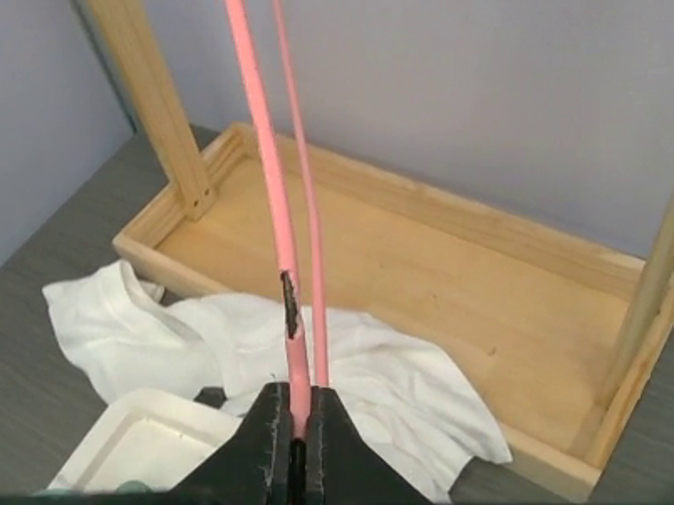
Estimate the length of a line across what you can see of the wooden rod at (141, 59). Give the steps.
Real size ≈ 5.0 cm
Edges: (117, 71), (160, 51)
Size in pixels = √((160 − 117)² + (71 − 51)²) = 47 px
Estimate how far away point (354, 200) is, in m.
0.805
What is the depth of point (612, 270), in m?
0.645
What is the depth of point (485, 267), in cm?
71.4
